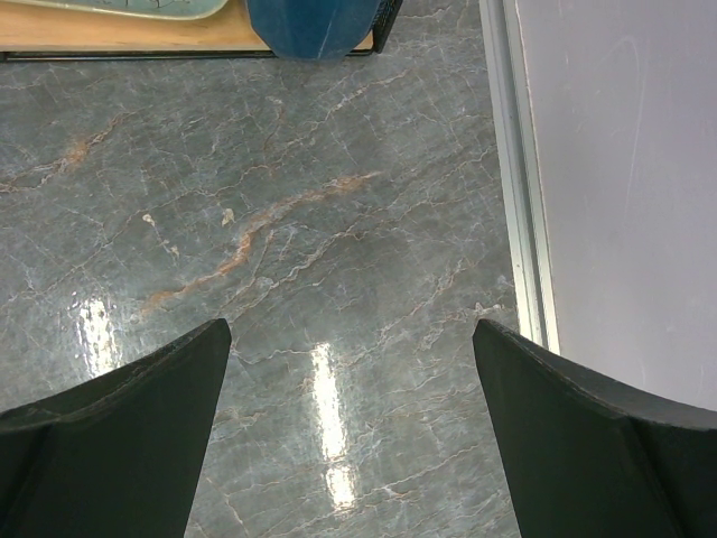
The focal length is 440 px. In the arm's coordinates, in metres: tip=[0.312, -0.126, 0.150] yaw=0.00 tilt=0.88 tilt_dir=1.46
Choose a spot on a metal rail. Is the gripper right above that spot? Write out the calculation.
Metal rail: pixel (518, 168)
Going straight down, the gripper lands at: (322, 303)
Gap right in the image ≈ 0.139 m
Gap up in the image ≈ 0.094 m
Image right, in the arm's axes = (cos(yaw), sin(yaw)) = (cos(0.00), sin(0.00)) = (1.000, 0.000)
Image up, in the arm's axes = (-sin(yaw), cos(yaw)) = (0.000, 1.000)
Move = gap right · image right + gap up · image up = 0.139 · (1.000, 0.000) + 0.094 · (0.000, 1.000) = (0.139, 0.094) m
Target = tip + move = (0.312, -0.126) + (0.139, 0.094) = (0.451, -0.032) m
Length of the move = √(0.139² + 0.094²) = 0.168 m
Lined up (within 0.02 m)? 0.168 ≥ 0.02, so no
